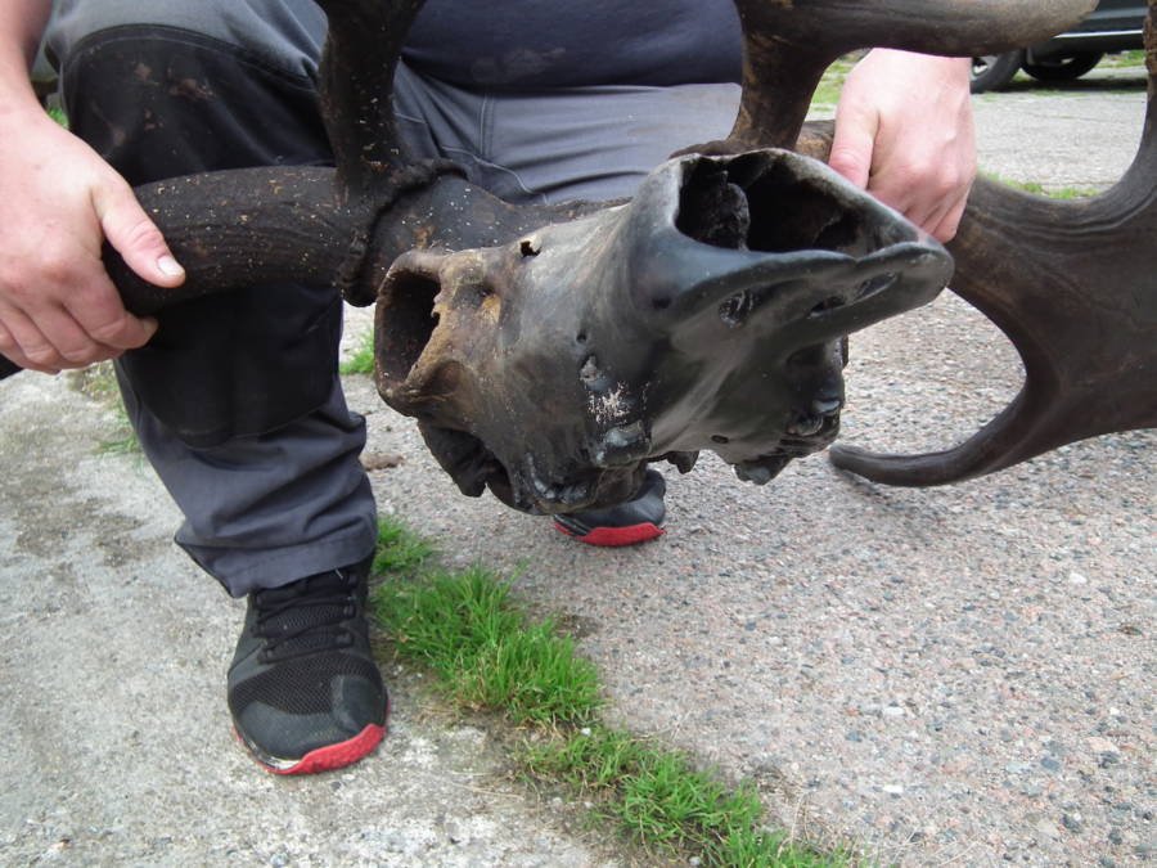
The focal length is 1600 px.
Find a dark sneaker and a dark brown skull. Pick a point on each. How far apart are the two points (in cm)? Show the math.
Dark sneaker: pixel (309, 674), depth ≈ 126.4 cm
Dark brown skull: pixel (651, 332), depth ≈ 82.0 cm
Offset in the image plane ≈ 34.7 cm
Depth offset = 126.4 − 82.0 = 44.4 cm
Total distance = √(offset in the image plane² + depth offset²) = √(34.7² + 44.4²) = 56.4 cm
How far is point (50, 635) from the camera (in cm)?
139.8
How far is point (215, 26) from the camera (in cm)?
111.4
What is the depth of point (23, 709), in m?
1.302
